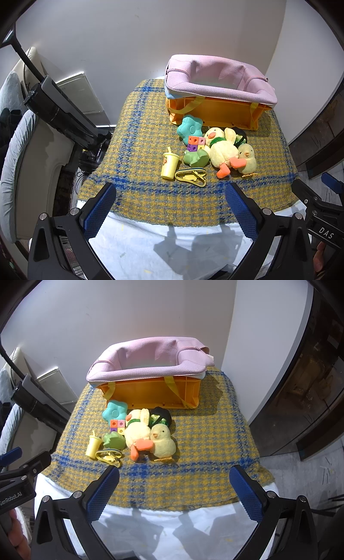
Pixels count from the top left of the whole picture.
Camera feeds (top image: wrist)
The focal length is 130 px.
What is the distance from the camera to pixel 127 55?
1.469ft

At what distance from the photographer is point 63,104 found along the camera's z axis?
0.435 m

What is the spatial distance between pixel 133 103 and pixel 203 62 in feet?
0.911

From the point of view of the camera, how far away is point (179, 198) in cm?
28.6

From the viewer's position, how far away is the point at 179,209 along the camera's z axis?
0.274m

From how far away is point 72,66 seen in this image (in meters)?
0.448

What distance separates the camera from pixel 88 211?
0.066 metres

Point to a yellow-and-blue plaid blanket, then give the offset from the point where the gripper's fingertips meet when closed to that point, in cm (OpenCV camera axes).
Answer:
(150, 129), offset (-5.9, -8.6, 25.4)

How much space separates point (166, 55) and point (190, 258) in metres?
0.675

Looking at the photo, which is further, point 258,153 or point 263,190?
point 258,153

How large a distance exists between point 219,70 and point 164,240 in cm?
49.8

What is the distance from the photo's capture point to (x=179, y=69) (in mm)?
290

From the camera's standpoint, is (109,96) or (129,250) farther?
(109,96)

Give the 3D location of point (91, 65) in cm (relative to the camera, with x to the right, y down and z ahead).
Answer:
(-38.4, -39.4, 47.3)

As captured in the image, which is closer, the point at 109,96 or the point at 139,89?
the point at 139,89

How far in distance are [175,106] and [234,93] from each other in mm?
162

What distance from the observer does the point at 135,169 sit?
327 millimetres

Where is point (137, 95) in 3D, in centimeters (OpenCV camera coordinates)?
(-12.4, -19.4, 46.5)

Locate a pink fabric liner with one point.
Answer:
(215, 85)
